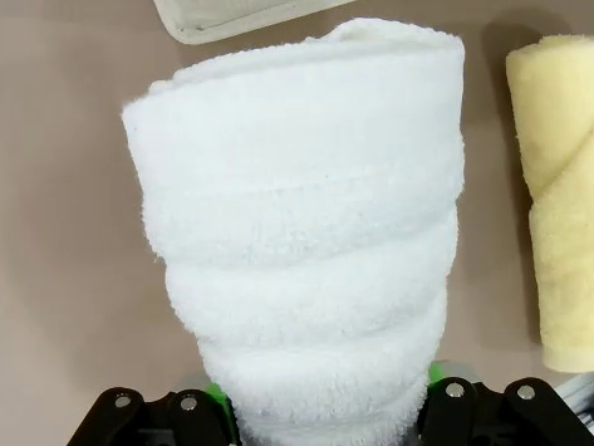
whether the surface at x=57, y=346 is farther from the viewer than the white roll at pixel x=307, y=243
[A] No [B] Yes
B

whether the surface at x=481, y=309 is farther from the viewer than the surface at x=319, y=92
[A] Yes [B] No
A

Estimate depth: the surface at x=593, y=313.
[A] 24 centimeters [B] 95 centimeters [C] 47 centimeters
A

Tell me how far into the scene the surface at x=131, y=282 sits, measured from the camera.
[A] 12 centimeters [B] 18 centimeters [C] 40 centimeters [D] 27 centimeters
D

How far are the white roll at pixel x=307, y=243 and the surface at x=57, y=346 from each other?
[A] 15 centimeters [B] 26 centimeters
B

